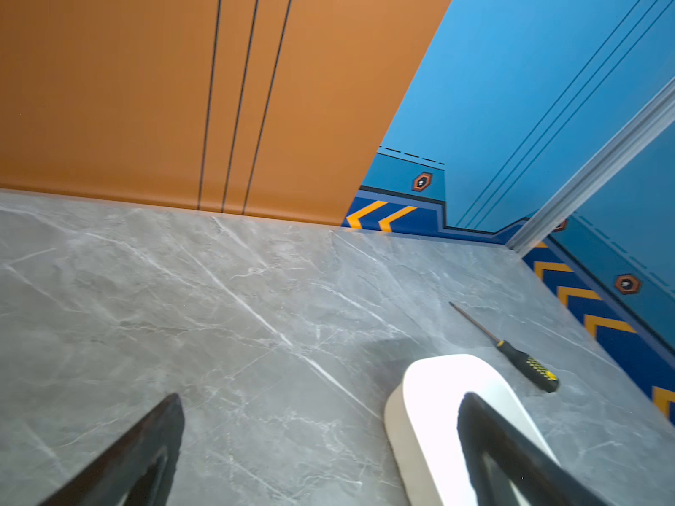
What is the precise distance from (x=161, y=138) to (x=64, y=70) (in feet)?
0.356

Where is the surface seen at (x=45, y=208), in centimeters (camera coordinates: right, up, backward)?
(-36.3, 5.2, -33.4)

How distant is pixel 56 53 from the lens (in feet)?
0.938

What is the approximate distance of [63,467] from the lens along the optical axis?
206mm

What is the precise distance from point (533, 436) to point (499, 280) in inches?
15.86

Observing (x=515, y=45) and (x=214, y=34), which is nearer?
(x=214, y=34)

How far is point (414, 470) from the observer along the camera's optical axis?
275mm

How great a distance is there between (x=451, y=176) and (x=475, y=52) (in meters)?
0.215

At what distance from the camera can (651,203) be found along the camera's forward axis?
0.658m

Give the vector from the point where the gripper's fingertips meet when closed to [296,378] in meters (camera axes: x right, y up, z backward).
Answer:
(-0.042, -0.085, -0.231)

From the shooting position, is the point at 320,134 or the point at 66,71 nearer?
the point at 66,71

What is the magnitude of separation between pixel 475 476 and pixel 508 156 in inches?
26.69

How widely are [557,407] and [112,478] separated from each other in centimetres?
59.8

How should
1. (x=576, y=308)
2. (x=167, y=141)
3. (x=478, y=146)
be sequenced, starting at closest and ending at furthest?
(x=167, y=141)
(x=478, y=146)
(x=576, y=308)

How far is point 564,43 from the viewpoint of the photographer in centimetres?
48.6

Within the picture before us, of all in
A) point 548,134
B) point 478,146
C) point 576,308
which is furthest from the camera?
point 576,308

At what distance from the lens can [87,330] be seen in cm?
27.0

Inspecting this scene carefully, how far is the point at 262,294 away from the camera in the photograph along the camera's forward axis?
1.255 ft

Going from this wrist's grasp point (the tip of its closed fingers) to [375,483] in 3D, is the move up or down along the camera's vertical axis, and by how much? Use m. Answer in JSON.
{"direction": "down", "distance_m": 0.165}

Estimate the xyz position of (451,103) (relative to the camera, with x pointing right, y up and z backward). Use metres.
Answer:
(0.194, 0.240, -0.490)

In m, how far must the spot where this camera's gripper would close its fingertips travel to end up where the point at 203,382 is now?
0.241

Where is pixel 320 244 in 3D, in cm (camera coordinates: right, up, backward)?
(-3.1, 1.4, -50.2)

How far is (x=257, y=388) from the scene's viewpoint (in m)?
0.301

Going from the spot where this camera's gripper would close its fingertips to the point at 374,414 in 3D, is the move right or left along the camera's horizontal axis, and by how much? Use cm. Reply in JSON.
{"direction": "right", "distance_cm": 4.8}

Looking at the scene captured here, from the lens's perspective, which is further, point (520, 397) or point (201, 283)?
point (520, 397)

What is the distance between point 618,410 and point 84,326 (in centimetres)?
81.4

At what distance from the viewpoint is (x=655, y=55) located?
570mm
